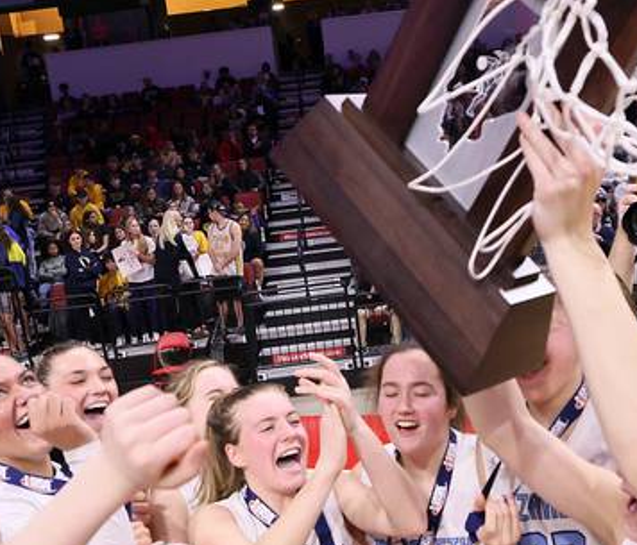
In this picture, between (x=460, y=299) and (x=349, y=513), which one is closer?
(x=460, y=299)

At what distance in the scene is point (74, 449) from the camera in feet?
8.68

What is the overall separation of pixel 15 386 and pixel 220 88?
1657 centimetres

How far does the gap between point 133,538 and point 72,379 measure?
667 millimetres

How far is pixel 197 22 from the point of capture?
77.4ft

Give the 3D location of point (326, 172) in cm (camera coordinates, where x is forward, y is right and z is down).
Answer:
(137, 1, -15)

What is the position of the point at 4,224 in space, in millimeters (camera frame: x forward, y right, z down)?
(11262, -4035, -608)

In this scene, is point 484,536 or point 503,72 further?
point 484,536

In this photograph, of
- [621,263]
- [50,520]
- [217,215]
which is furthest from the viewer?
[217,215]

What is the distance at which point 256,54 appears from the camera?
19.4 meters

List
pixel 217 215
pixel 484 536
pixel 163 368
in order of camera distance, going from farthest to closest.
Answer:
pixel 217 215
pixel 163 368
pixel 484 536

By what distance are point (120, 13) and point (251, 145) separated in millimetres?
8099

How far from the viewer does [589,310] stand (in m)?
1.18

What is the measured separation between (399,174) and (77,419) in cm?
160

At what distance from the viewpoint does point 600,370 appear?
46.2 inches

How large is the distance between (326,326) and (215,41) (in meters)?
10.7

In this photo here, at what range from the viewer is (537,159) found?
1.18 m

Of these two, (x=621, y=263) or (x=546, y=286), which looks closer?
(x=546, y=286)

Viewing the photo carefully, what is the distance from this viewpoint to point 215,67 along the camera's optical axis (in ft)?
63.4

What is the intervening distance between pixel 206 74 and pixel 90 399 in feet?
56.3

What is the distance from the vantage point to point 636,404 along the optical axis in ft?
3.78

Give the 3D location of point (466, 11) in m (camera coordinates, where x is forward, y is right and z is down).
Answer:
(1.27, 0.20, -0.35)

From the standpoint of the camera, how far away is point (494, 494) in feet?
7.55
